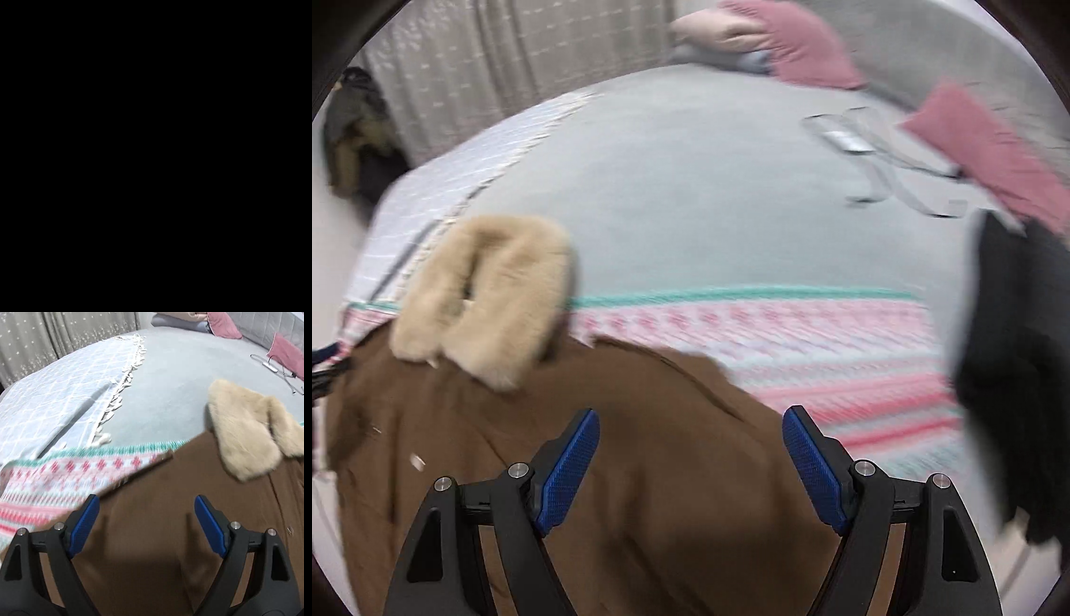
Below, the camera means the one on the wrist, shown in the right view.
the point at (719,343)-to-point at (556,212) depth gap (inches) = 5.4
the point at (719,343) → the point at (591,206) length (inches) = 11.9
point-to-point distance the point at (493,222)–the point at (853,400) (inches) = 17.0
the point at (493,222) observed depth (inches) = 10.8
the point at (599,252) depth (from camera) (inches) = 13.7
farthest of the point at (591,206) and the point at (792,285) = point at (591,206)
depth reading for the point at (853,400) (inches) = 9.1
